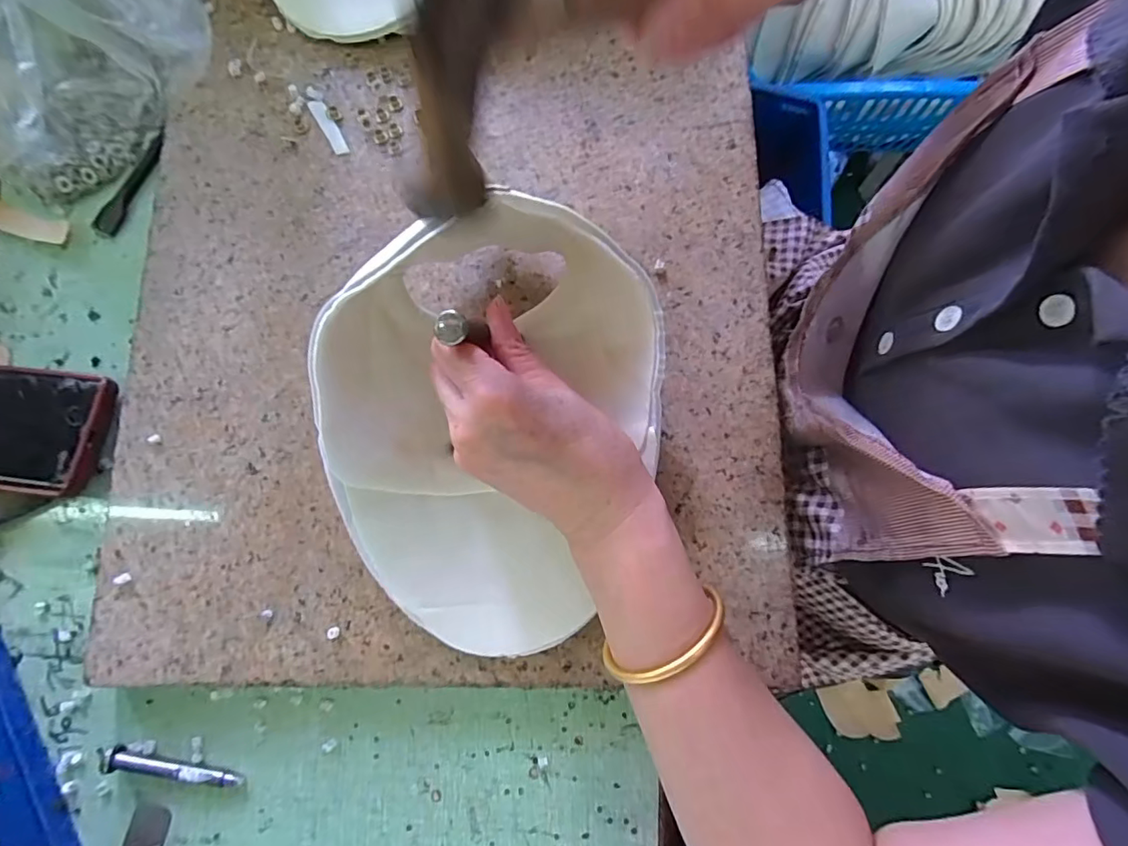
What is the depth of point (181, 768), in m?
0.295
